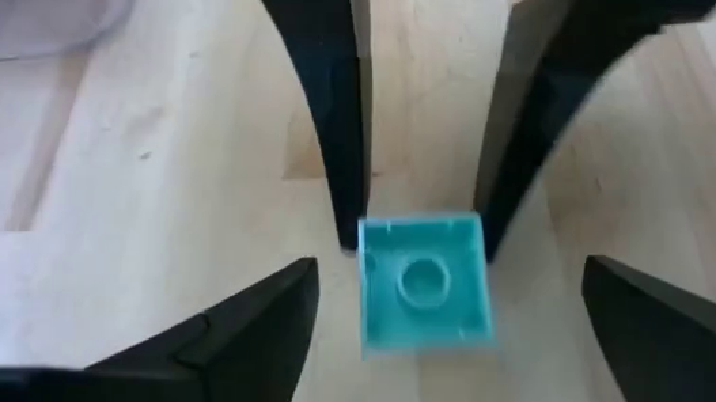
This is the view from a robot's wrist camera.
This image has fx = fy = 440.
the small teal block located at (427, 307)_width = 3 centimetres
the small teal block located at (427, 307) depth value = 11 centimetres
